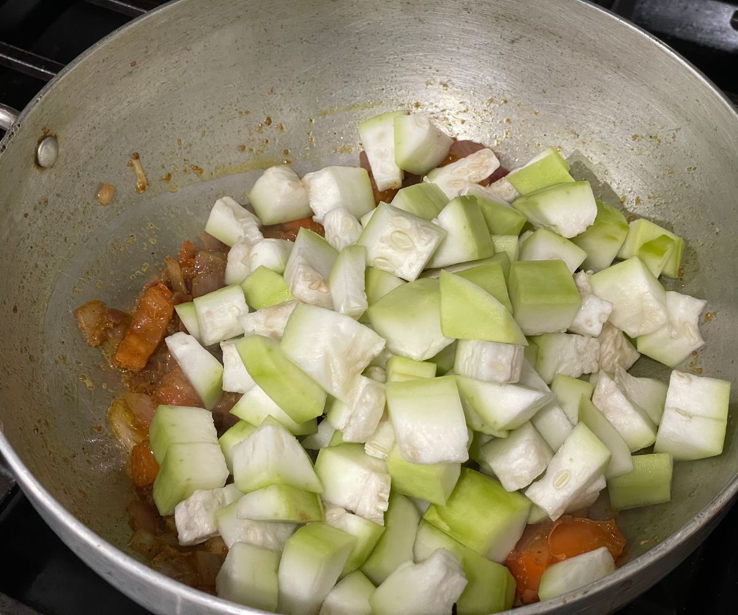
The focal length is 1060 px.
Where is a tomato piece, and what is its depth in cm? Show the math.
Pixel: (558, 549)
Edges: (510, 571), (614, 521)
Size in pixels = √((614 - 510)² + (571 - 521)²) = 115 px
Real size ≈ 4.0 cm
Depth = focal length × real size / size in pixels = 1060 × 4.0 / 115 = 36.9 cm
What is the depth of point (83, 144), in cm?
41.9
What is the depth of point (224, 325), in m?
0.412
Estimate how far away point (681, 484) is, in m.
0.381
